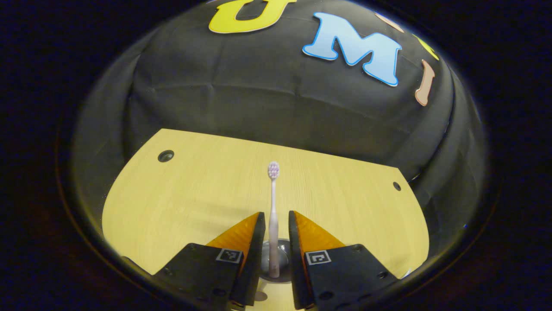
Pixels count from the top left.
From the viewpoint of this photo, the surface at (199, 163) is 35 centimeters away.
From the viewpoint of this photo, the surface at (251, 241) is 9 centimeters away.
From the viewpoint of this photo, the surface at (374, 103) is 38 centimeters away.
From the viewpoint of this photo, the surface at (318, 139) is 49 centimeters away.
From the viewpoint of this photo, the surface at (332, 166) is 45 centimeters away.
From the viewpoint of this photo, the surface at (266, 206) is 29 centimeters away.
